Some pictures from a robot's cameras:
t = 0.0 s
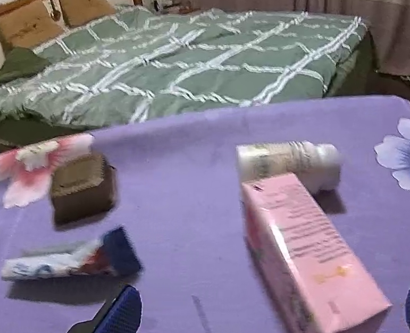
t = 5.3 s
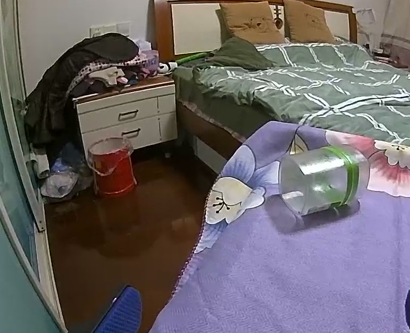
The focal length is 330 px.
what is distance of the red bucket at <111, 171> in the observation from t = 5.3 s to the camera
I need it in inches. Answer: 67.7 inches
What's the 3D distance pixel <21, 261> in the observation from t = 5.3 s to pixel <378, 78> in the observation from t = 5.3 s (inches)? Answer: 76.1 inches
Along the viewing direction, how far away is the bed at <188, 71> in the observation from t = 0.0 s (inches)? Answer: 44.5 inches
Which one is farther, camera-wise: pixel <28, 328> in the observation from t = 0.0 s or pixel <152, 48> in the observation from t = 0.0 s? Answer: pixel <152, 48> in the observation from t = 0.0 s
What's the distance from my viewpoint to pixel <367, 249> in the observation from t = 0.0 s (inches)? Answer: 8.7 inches
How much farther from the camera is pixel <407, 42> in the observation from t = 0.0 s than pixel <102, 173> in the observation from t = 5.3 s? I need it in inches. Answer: 24.9 inches
